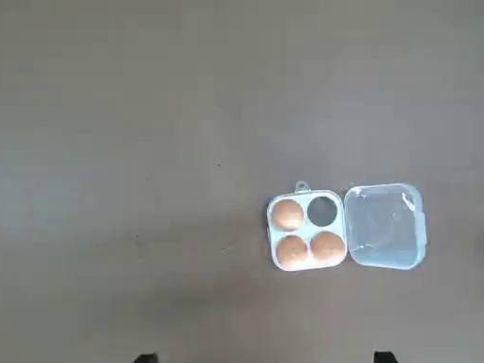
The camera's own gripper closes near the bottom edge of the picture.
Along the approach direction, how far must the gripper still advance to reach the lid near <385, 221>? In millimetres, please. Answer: 327 millimetres
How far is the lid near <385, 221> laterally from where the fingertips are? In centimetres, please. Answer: right 13.3 centimetres
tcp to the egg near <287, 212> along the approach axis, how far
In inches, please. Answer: 12.6 inches
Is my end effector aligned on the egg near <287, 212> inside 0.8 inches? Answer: no
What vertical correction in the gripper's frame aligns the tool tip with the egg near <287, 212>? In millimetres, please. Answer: up 38 millimetres
